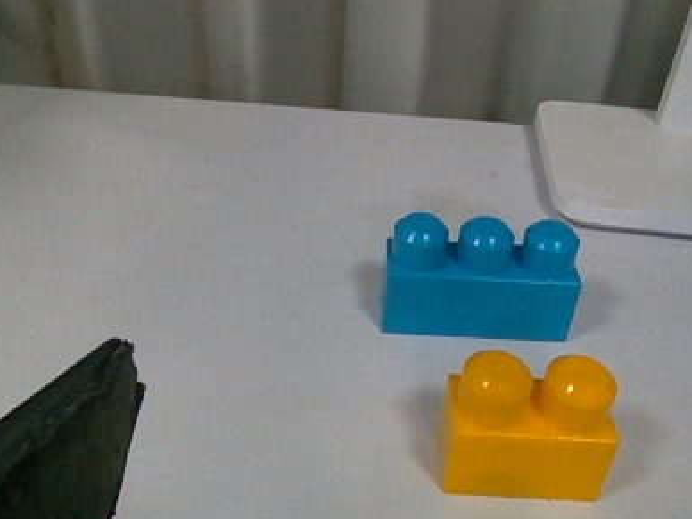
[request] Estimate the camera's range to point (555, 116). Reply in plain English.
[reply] Around 57.5 cm.
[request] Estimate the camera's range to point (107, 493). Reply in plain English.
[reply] Around 9.2 cm.
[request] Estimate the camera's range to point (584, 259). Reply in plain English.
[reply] Around 44.6 cm.
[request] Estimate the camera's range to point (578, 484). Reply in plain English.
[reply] Around 29.1 cm.
